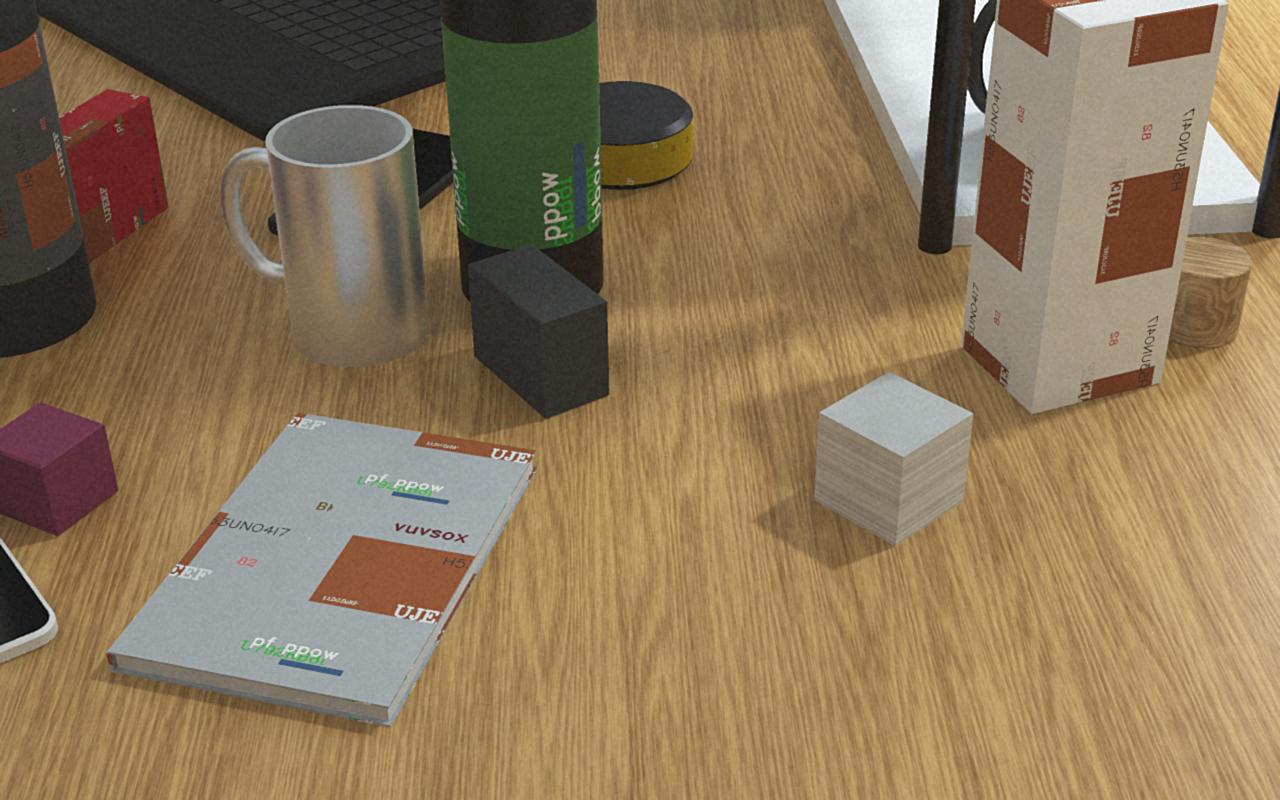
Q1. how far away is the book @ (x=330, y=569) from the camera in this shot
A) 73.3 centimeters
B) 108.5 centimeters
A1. A

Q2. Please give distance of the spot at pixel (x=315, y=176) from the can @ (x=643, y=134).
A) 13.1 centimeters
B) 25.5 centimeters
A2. B

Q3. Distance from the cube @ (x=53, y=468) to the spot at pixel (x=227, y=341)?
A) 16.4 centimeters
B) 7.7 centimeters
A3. A

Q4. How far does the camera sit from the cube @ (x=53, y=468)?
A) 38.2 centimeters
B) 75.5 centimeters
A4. B

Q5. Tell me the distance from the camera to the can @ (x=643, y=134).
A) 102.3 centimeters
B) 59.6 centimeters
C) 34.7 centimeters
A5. A

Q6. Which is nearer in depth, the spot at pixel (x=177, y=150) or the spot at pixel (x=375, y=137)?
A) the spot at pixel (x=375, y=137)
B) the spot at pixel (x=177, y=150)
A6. A

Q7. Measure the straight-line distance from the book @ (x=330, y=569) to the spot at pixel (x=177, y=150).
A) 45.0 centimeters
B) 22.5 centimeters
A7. A

